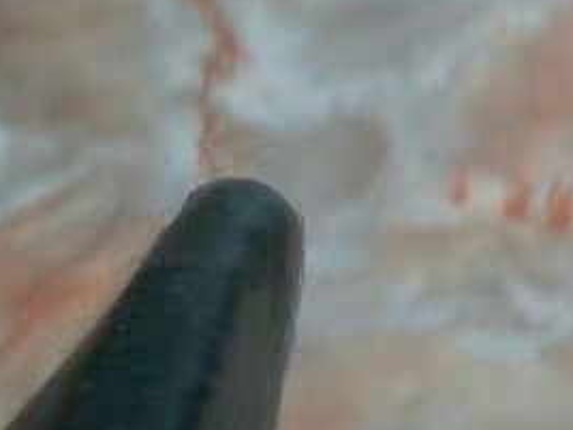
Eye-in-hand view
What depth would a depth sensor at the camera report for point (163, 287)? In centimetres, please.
7.9 cm.
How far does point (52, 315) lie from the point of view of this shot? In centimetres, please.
29.8 cm.
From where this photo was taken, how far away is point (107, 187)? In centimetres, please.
34.5 cm.
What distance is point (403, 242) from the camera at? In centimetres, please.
31.9 cm.
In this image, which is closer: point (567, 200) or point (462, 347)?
Point (462, 347).
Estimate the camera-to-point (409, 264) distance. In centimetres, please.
31.2 cm.
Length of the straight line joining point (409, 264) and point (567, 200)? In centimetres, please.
7.8 cm.
